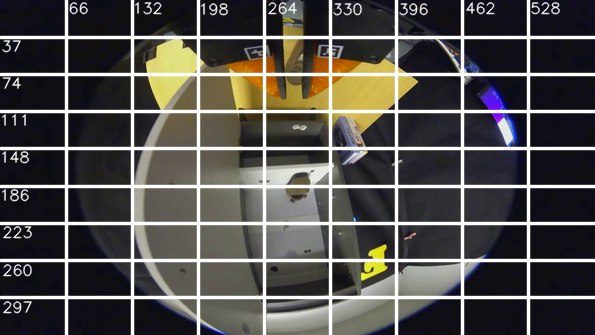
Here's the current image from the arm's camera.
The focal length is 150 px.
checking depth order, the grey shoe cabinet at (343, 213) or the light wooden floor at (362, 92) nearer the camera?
grey shoe cabinet

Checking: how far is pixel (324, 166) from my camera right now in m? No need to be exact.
0.53

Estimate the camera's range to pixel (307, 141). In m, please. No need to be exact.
0.70

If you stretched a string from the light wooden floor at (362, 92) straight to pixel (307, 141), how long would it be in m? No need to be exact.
0.38

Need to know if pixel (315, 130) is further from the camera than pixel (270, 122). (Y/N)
Y

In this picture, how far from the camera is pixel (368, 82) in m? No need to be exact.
0.52

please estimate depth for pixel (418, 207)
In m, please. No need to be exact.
0.73

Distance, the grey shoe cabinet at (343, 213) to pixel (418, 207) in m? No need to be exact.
0.75

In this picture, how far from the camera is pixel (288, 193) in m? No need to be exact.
0.62

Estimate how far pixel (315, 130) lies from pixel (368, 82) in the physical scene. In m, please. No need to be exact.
0.35

